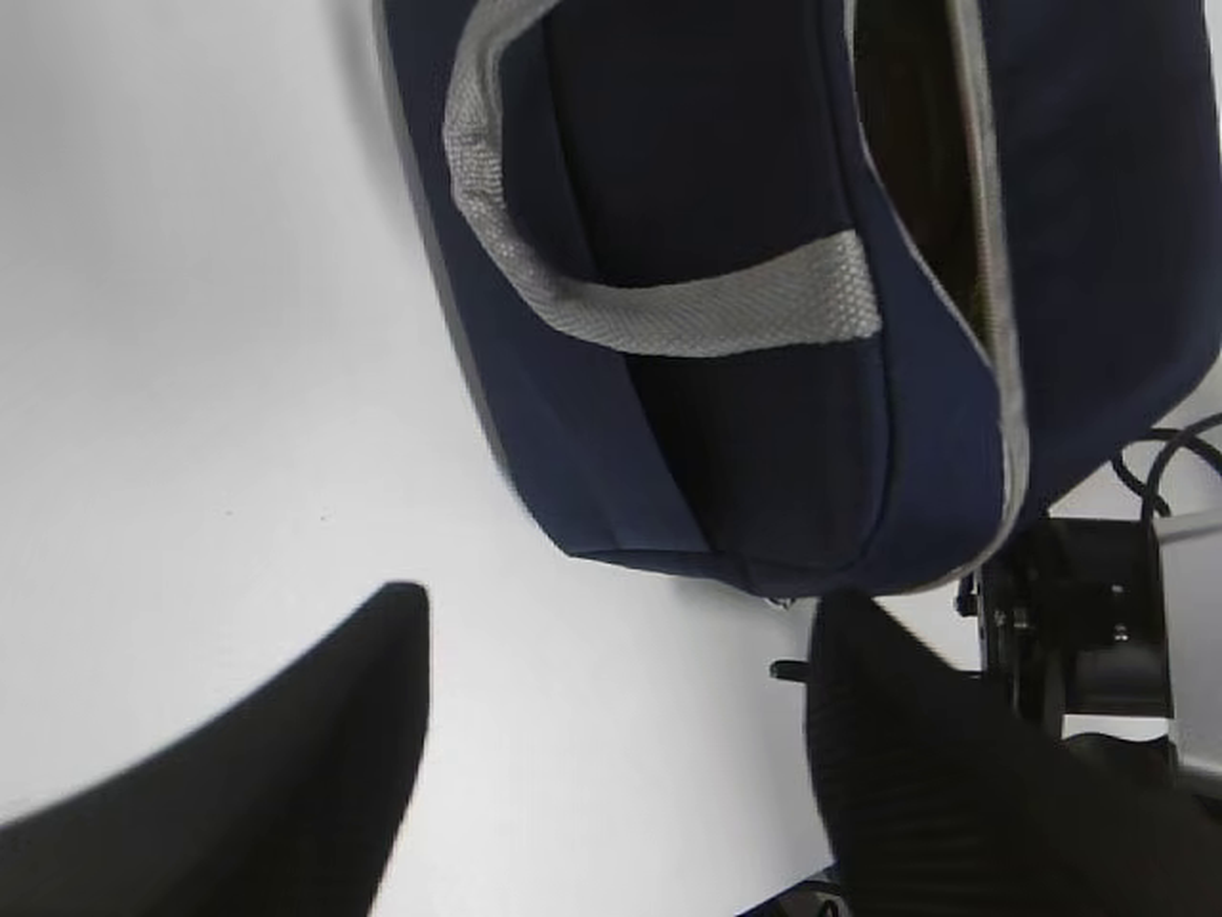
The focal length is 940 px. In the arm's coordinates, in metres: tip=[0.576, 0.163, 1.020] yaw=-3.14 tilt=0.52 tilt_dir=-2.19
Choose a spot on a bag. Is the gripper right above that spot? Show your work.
Bag: pixel (825, 281)
Going straight down, the gripper lands at: (407, 538)
Error right in the picture ~ 0.044 m
Error up in the picture ~ 0.060 m
Picture right, in the arm's axes = (cos(yaw), sin(yaw)) = (cos(-3.14), sin(-3.14)) = (-1.000, -0.002)
Picture up, in the arm's axes = (-sin(yaw), cos(yaw)) = (0.002, -1.000)
Move = error right * picture right + error up * picture up = 0.044 * (-1.000, -0.002) + 0.060 * (0.002, -1.000) = (-0.044, -0.060) m
New position = tip + move = (0.576, 0.163) + (-0.044, -0.060) = (0.532, 0.103) m
Distance to move = sqrt((-0.044)**2 + (-0.060)**2) = 0.074 m
Lined up (within 0.02 m)? 0.074 >= 0.02, so no
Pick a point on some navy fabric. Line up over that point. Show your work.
Navy fabric: pixel (1100, 81)
Going straight down, the gripper lands at: (407, 538)
Error right in the picture ~ 0.129 m
Error up in the picture ~ 0.116 m
Picture right, in the arm's axes = (cos(yaw), sin(yaw)) = (cos(-3.14), sin(-3.14)) = (-1.000, -0.002)
Picture up, in the arm's axes = (-sin(yaw), cos(yaw)) = (0.002, -1.000)
Move = error right * picture right + error up * picture up = 0.129 * (-1.000, -0.002) + 0.116 * (0.002, -1.000) = (-0.129, -0.116) m
New position = tip + move = (0.576, 0.163) + (-0.129, -0.116) = (0.447, 0.047) m
Distance to move = sqrt((-0.129)**2 + (-0.116)**2) = 0.173 m
Lined up already (within 0.02 m)? 0.173 >= 0.02, so no
